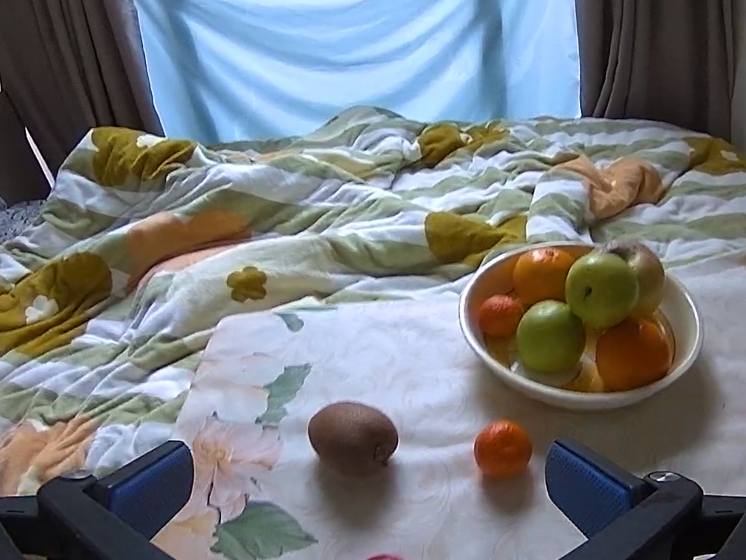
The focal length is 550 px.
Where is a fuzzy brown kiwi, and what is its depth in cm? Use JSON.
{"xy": [353, 438], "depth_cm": 34.1}
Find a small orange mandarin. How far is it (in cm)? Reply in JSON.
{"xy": [502, 449], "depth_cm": 32.7}
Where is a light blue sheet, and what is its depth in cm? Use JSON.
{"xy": [353, 26], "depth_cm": 143.1}
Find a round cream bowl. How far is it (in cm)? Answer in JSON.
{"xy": [689, 350], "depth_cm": 36.2}
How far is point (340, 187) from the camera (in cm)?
105.2
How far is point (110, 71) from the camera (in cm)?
132.7
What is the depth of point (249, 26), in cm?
143.6
